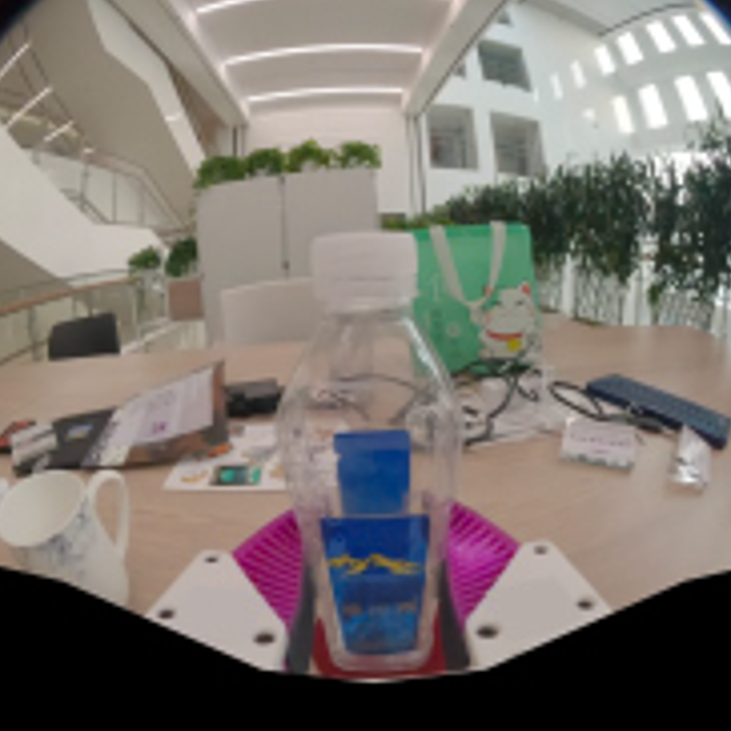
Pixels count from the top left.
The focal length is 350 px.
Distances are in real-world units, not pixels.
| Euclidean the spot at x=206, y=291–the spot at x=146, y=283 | 0.80 m |
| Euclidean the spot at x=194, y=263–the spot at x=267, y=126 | 4.08 m |
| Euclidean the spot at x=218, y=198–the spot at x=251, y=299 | 2.17 m |
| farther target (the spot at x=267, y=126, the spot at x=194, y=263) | the spot at x=267, y=126 |
